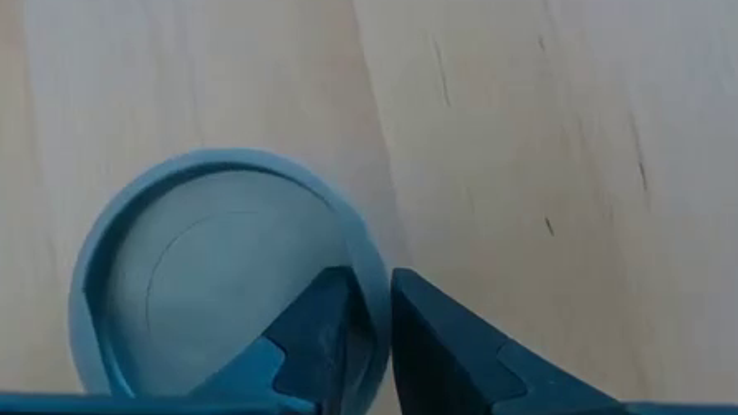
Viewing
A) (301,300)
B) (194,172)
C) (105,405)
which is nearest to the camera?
(105,405)

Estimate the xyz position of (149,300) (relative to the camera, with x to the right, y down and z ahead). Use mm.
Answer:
(-47, 20, 110)

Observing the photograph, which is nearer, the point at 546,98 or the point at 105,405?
the point at 105,405

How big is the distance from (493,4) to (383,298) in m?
0.074

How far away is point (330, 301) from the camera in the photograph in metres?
0.087

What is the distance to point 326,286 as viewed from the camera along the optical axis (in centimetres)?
9.4

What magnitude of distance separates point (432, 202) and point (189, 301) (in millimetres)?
59

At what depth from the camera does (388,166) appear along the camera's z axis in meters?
0.126

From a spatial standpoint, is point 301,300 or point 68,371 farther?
point 68,371

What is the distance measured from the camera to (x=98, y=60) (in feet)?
0.424

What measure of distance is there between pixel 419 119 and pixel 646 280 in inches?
2.41

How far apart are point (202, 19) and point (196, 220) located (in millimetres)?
53

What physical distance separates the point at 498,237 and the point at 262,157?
5.6 cm

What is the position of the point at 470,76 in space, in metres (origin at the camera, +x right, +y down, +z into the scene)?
(0.023, -0.030, 0.127)

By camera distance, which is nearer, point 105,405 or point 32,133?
point 105,405

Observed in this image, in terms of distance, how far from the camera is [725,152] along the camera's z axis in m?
0.125

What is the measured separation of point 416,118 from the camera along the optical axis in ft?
0.416

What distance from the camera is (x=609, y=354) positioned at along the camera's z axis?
12.4 centimetres

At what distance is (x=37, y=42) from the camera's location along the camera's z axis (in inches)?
5.11

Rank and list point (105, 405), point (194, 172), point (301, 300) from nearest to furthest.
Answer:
point (105, 405) → point (301, 300) → point (194, 172)

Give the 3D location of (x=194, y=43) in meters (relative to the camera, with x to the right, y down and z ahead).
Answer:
(-0.043, -0.041, 0.129)

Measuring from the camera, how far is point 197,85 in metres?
0.128

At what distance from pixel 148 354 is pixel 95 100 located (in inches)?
2.59
